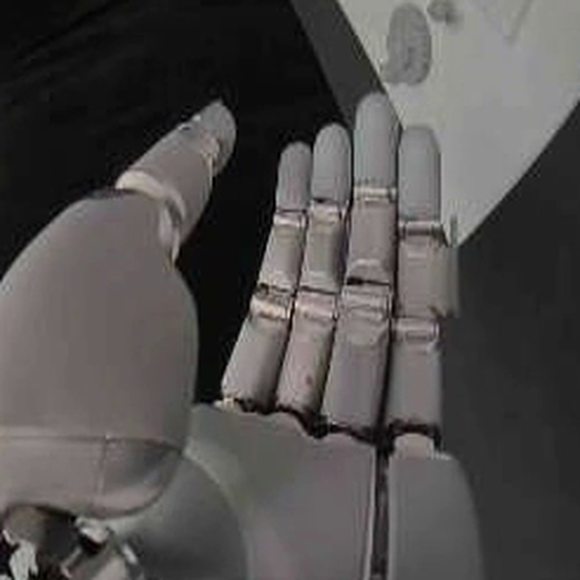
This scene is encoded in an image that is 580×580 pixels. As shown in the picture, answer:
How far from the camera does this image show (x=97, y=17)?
967 mm

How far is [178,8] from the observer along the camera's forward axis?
95.2 centimetres

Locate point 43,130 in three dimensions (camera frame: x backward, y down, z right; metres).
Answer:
(-0.873, -0.445, -0.870)

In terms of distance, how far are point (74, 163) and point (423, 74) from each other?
3.333ft

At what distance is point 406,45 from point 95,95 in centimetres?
107.6

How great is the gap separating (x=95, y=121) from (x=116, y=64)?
8.03 inches

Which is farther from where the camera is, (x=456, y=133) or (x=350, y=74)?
(x=350, y=74)

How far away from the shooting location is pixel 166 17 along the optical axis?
944 millimetres

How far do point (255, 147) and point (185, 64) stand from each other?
365 millimetres

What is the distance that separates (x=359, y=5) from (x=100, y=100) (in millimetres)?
963

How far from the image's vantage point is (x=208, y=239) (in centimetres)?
68.8

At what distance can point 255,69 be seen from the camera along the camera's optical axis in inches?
34.94

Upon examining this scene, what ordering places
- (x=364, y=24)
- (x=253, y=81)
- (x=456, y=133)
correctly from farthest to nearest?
(x=253, y=81), (x=364, y=24), (x=456, y=133)

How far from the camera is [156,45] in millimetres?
920

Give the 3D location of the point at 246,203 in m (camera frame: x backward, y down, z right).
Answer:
(-0.701, -0.151, -0.094)

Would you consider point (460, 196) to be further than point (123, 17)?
No

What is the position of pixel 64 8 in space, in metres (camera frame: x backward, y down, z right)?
(-0.881, -0.912, -0.873)

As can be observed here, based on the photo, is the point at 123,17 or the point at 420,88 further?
the point at 123,17

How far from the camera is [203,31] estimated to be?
0.923 m

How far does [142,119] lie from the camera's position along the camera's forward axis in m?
0.865

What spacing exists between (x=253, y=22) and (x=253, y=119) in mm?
326

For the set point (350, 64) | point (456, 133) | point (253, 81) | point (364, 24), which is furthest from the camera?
point (253, 81)

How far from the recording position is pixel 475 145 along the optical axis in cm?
20.7
